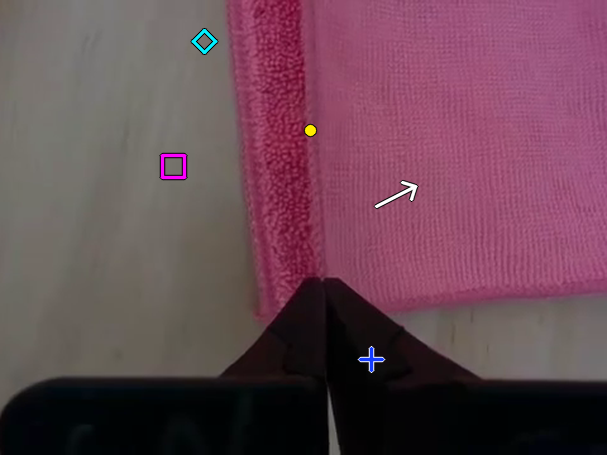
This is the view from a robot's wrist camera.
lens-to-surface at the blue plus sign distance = 6.5 cm
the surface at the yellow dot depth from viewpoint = 12.3 cm
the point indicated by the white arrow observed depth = 12.9 cm
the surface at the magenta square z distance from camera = 12.1 cm
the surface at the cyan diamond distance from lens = 12.4 cm
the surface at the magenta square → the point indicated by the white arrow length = 7.4 cm
